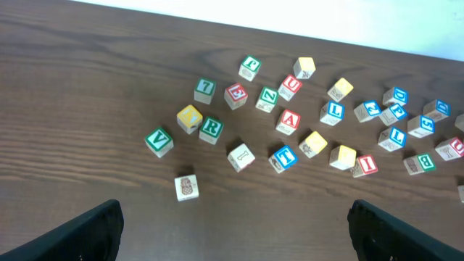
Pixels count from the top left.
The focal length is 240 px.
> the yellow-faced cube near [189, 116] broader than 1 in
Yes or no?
yes
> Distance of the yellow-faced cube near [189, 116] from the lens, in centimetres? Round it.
37 cm
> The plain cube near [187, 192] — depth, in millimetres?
329 mm
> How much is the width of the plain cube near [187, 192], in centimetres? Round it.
3 cm
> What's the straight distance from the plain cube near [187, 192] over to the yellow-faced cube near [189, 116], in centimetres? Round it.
12 cm
